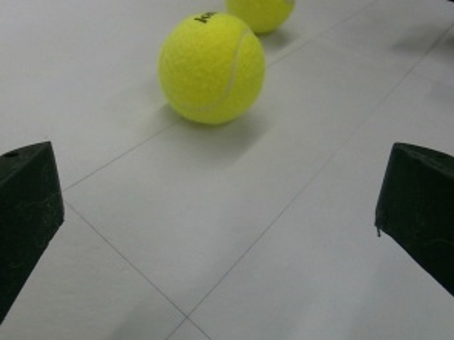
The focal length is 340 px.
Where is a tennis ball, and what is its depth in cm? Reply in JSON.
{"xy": [211, 62], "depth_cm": 17.9}
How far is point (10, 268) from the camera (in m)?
0.07
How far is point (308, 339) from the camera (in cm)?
13.6
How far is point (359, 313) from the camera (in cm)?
14.6
